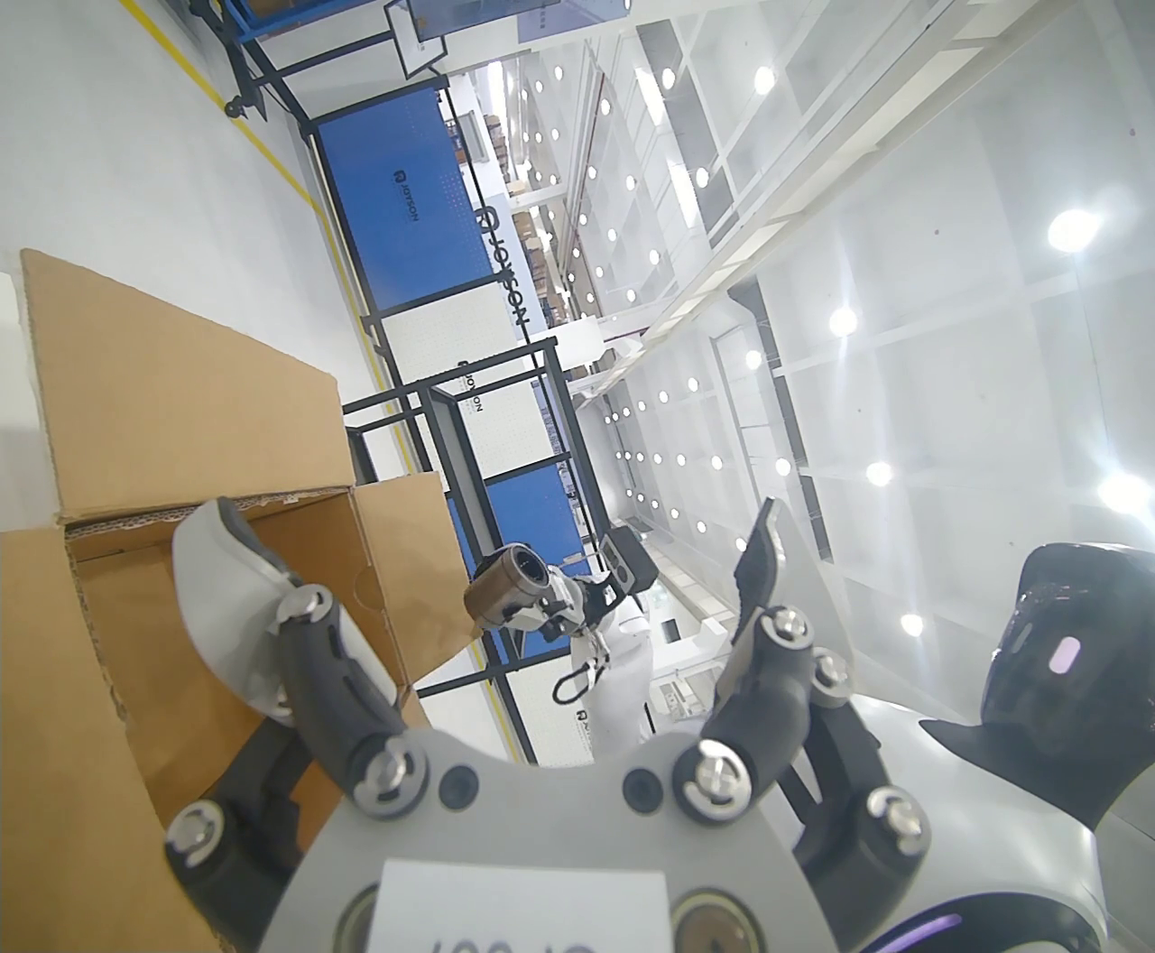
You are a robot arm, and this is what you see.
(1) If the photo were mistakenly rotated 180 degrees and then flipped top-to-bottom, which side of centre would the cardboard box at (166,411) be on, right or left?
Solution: right
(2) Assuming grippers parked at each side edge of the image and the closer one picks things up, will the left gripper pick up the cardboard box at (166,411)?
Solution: yes
